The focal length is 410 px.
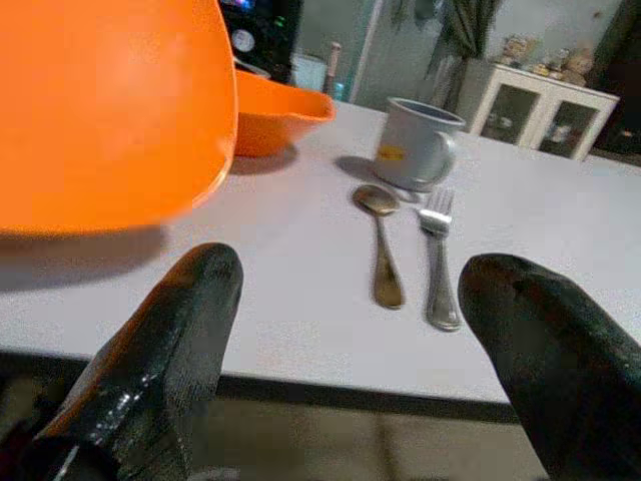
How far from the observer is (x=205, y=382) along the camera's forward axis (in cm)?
7.2

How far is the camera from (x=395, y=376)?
18.6 centimetres

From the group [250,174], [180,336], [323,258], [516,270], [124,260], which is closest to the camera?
[180,336]

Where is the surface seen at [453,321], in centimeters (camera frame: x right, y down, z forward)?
(7.5, 4.9, 23.4)

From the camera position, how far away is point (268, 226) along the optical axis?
0.28 m

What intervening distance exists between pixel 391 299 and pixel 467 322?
0.14 m

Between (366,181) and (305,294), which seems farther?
(366,181)

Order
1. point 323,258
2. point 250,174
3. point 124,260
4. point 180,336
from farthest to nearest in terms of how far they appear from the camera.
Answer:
point 250,174, point 323,258, point 124,260, point 180,336

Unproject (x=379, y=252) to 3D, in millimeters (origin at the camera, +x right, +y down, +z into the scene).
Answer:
(40, 11, 289)

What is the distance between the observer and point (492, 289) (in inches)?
3.51

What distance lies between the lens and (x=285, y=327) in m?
0.20

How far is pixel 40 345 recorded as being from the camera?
0.508 ft

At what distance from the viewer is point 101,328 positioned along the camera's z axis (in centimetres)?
16.9

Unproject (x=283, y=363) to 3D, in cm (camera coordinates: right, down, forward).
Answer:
(-1.7, 5.6, 17.7)

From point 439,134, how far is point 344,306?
23.5 centimetres

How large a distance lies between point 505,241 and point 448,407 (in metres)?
0.22

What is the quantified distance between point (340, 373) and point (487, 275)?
0.11 meters

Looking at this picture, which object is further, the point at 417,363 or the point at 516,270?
the point at 417,363

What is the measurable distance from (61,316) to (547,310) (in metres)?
0.18

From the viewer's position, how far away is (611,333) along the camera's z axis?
6.4 cm

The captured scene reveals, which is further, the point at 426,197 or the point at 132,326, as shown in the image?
the point at 426,197

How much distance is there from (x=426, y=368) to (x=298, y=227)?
13.6 centimetres

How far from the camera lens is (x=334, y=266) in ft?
0.85
